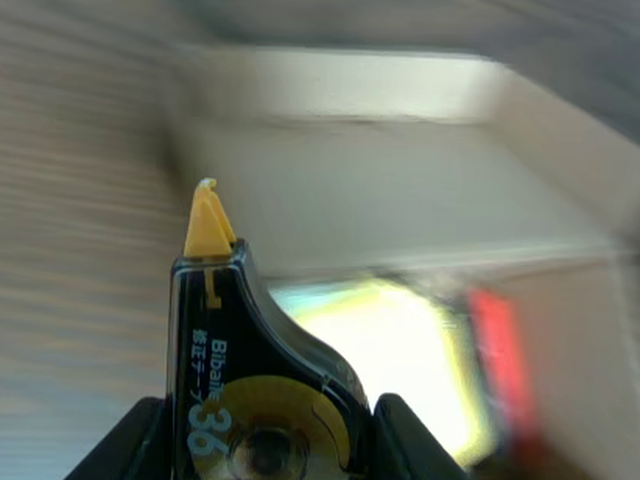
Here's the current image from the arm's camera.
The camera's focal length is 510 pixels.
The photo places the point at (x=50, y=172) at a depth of 256 mm.
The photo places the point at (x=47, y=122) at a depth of 260 mm.
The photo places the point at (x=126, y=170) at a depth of 271 mm.
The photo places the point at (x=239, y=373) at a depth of 79 mm.
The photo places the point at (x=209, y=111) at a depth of 294 mm.
